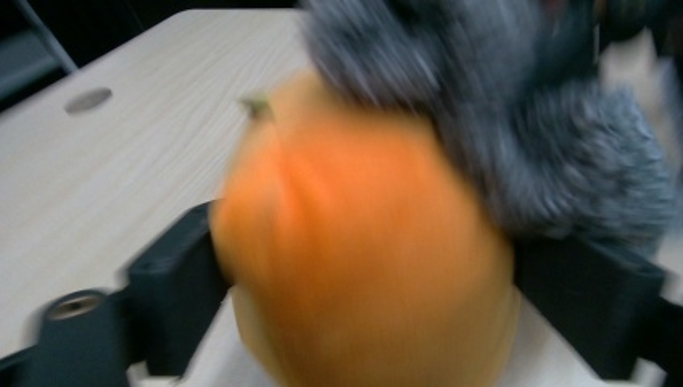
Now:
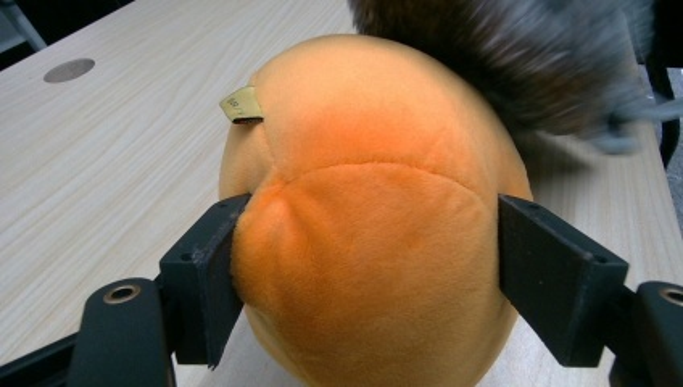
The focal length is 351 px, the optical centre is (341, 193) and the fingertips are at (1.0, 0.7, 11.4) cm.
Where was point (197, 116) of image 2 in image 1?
[206, 146]
